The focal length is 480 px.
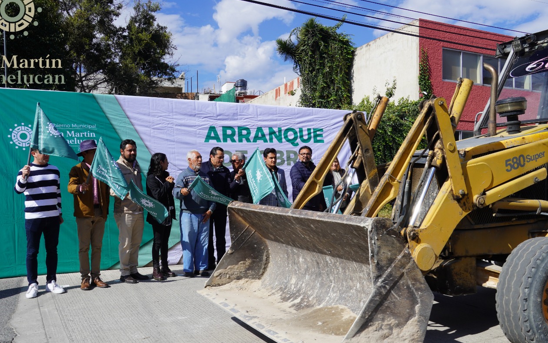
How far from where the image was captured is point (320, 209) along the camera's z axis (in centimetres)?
755

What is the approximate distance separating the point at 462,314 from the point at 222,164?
428 centimetres

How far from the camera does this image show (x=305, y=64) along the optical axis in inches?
813

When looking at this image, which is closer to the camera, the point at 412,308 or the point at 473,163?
the point at 412,308

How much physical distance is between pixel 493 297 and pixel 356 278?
2859 mm

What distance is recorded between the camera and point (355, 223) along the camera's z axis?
3.61 metres

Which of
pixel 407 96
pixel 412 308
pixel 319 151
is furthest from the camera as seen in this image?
pixel 407 96

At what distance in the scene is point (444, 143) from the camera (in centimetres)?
405

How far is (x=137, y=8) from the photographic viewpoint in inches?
901

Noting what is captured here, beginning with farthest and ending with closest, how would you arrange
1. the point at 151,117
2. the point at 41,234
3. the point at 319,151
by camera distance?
1. the point at 319,151
2. the point at 151,117
3. the point at 41,234

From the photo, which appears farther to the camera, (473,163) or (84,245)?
(84,245)

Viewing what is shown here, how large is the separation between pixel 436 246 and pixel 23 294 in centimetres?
545

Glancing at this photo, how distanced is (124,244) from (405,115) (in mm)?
11193

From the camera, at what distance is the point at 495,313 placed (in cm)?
542

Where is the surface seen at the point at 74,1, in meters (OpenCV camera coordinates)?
(-8.67, -7.37, 21.56)

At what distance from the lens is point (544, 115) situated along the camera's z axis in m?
5.54

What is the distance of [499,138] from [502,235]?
0.98 metres

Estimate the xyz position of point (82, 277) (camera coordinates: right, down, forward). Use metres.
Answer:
(-2.65, 1.47, 6.73)

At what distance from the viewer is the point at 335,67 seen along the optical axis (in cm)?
2078

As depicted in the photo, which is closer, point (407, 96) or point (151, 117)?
point (151, 117)

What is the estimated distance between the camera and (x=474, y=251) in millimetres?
4536

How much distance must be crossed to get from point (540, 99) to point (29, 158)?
660 cm

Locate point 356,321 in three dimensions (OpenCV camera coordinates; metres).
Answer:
(0.56, 1.02, 3.26)
